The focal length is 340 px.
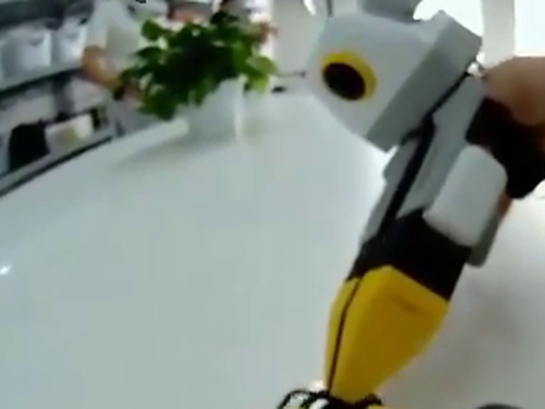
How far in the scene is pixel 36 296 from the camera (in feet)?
0.86

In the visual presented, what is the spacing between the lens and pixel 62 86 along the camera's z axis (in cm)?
230.2

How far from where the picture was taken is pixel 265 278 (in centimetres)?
23.6

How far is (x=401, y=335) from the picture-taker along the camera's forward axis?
0.09 metres

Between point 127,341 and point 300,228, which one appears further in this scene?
point 300,228

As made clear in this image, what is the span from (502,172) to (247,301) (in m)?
0.17

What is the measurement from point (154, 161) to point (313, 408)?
63.4 cm

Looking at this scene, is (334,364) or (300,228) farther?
(300,228)

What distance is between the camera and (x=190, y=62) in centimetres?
67.4

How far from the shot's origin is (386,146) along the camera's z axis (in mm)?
173

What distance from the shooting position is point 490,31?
12.173 ft

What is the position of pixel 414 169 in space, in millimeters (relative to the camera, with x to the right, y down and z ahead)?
(63, -17, 147)

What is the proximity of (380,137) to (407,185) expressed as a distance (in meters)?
0.04

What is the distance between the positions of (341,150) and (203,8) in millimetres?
3497

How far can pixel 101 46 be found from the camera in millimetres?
1214

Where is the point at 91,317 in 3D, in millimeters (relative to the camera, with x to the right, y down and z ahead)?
(-137, 77, 222)

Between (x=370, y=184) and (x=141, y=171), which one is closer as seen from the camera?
(x=370, y=184)

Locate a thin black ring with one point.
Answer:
(292, 398)
